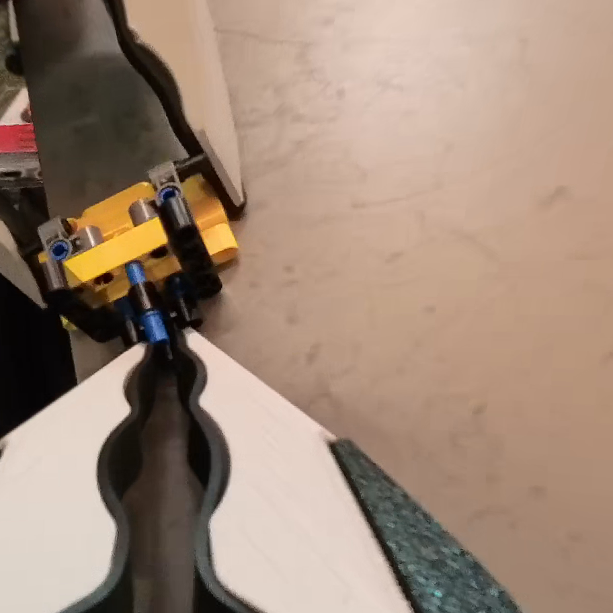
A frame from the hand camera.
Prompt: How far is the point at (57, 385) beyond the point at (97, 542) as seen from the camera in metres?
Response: approximately 0.093 metres

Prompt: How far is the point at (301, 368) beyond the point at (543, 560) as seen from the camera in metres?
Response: approximately 0.020 metres

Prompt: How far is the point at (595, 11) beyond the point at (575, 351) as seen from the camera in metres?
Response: approximately 0.034 metres

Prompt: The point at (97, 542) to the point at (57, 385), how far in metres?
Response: approximately 0.107 metres

